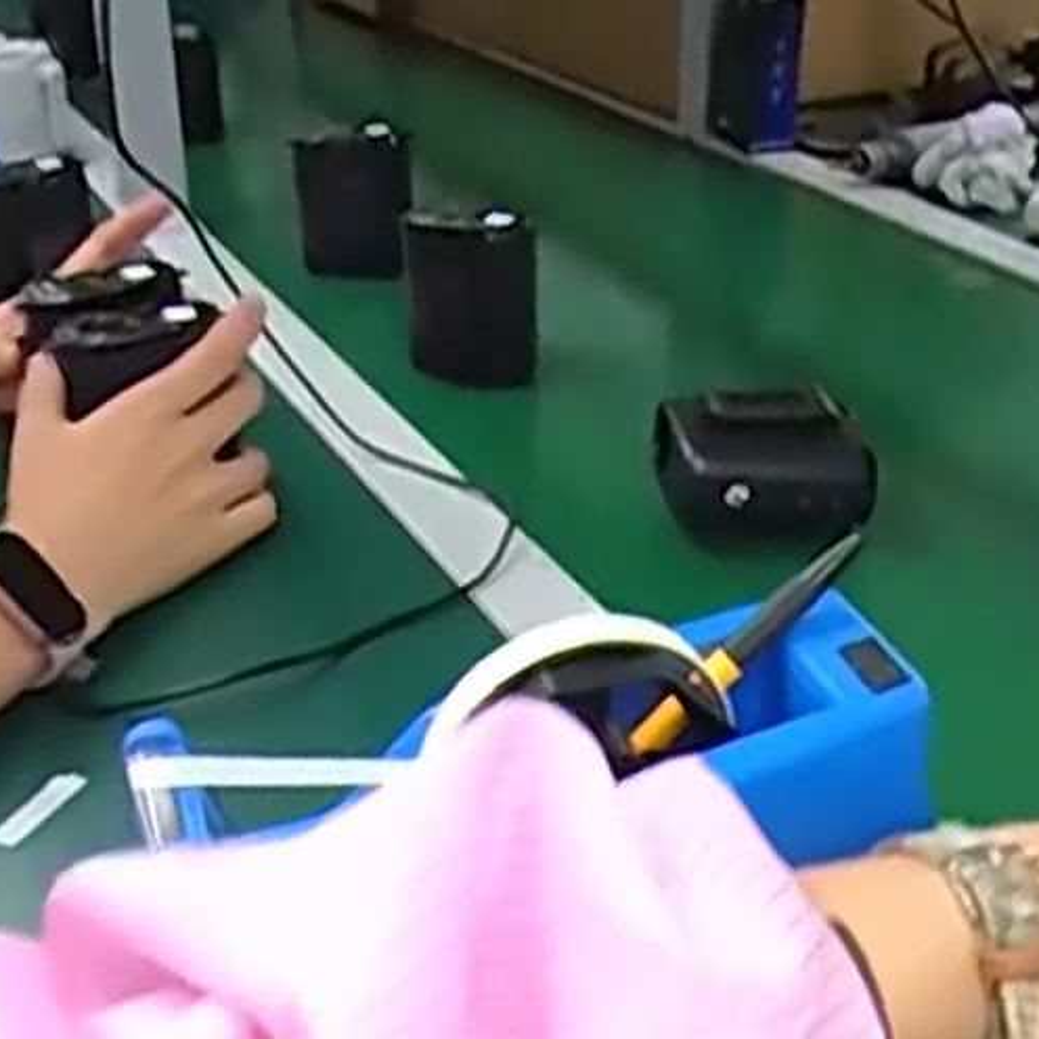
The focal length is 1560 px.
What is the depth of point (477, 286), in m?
0.785
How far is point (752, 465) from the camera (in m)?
0.630
